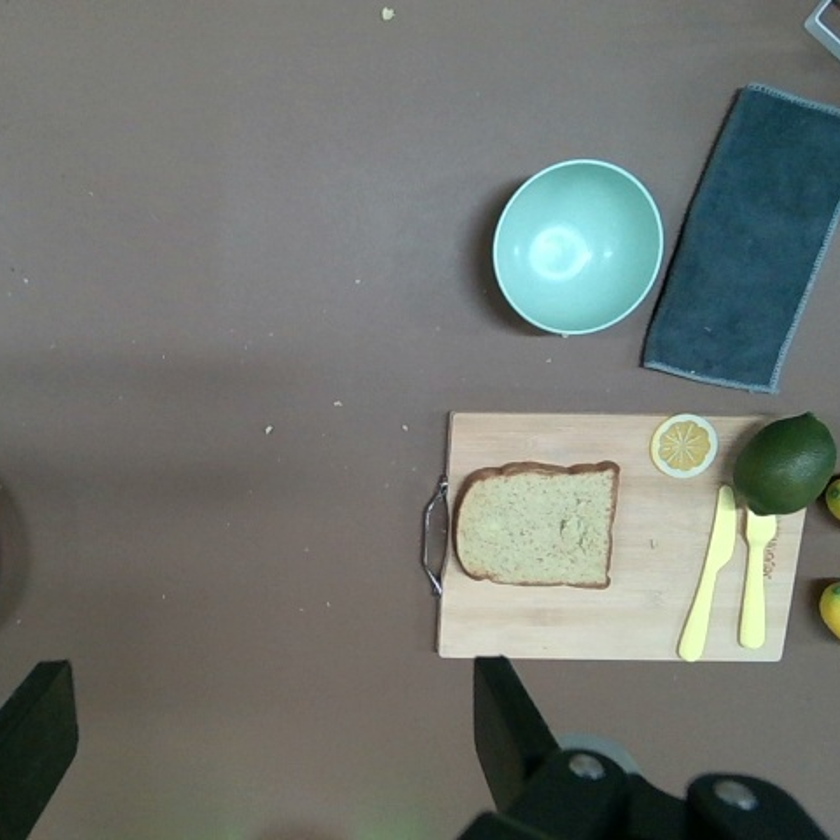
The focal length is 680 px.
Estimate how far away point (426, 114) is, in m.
0.56
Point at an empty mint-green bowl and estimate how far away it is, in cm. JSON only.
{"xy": [578, 245], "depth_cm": 57.0}
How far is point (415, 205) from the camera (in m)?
0.57
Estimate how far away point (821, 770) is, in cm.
67.4
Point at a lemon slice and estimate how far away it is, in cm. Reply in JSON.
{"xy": [683, 445], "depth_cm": 59.8}
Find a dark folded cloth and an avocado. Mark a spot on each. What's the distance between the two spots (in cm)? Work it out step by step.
Dark folded cloth: at (756, 237), depth ≈ 57.1 cm
Avocado: at (783, 462), depth ≈ 54.5 cm
Gap in the image plane ≈ 19.1 cm
Depth gap = 57.1 - 54.5 = 2.6 cm
Total distance = √(gap in the image plane² + depth gap²) = √(19.1² + 2.6²) = 19.3 cm
